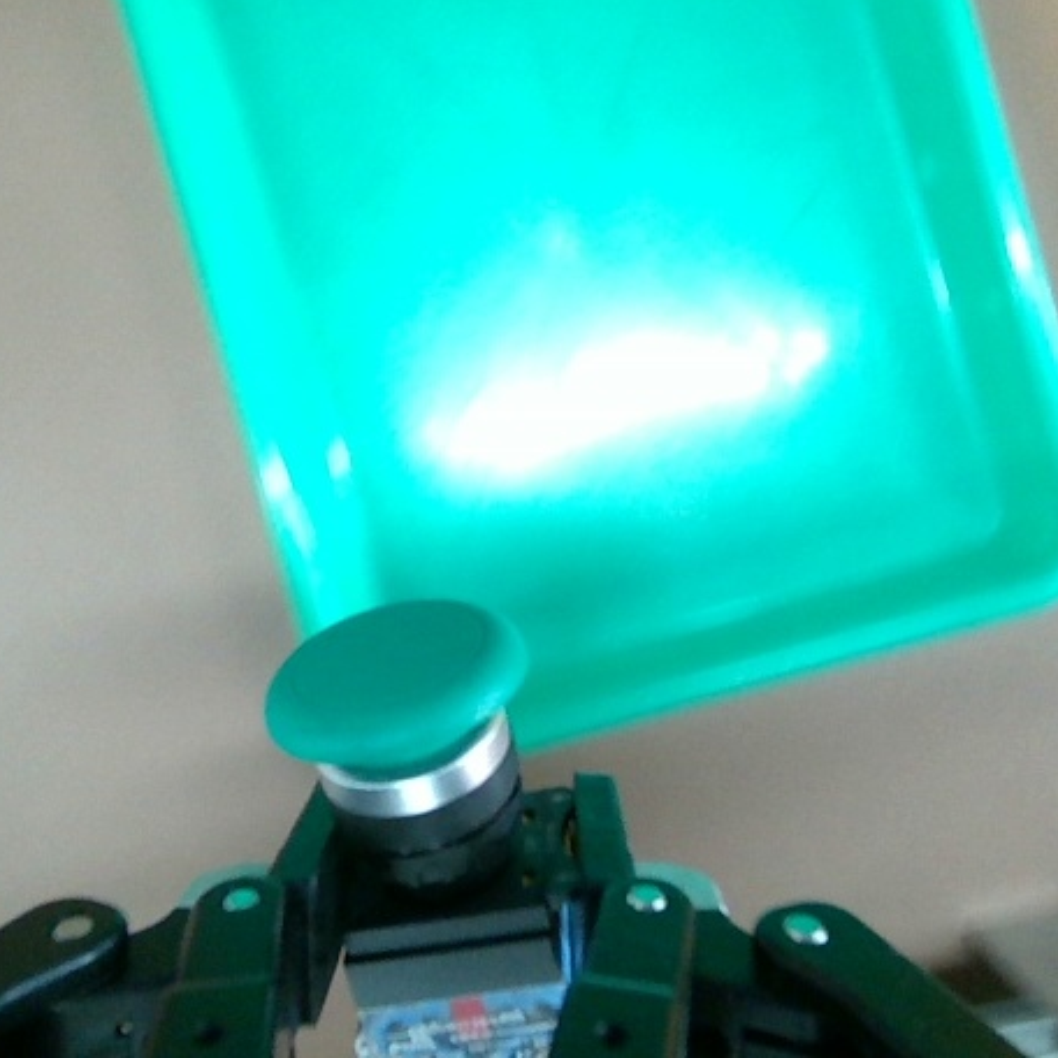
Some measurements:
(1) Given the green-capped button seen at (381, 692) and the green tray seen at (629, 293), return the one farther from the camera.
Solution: The green tray.
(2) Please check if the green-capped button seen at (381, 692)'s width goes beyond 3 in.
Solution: No.
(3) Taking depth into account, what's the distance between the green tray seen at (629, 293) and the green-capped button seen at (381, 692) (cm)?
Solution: Approx. 20.9 cm.
